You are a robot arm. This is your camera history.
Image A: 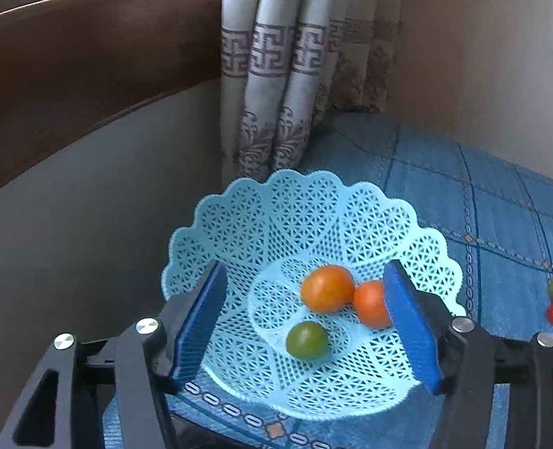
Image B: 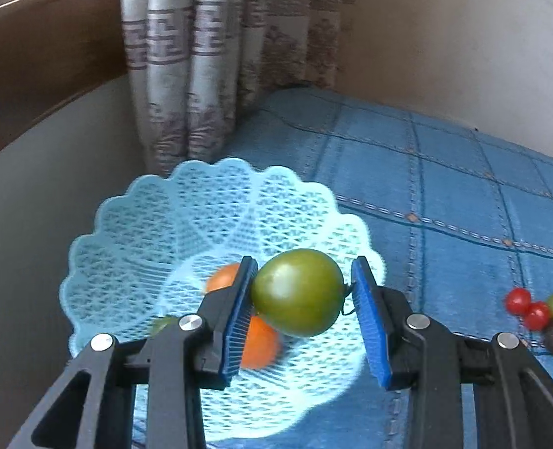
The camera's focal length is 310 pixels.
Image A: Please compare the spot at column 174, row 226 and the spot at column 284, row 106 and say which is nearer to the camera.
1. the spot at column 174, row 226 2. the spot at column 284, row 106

2. the spot at column 284, row 106

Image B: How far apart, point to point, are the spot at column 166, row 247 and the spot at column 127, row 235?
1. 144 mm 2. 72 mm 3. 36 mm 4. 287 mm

3. 36 mm

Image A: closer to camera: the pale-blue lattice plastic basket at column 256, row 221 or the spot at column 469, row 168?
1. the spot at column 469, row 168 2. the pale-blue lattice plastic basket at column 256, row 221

2. the pale-blue lattice plastic basket at column 256, row 221

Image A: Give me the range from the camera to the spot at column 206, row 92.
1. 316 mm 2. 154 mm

1. 316 mm

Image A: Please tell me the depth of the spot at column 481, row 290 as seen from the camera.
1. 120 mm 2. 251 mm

2. 251 mm

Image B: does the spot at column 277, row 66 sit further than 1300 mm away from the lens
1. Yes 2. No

2. No

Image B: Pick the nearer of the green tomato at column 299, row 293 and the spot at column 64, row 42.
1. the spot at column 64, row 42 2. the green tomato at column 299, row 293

2. the green tomato at column 299, row 293

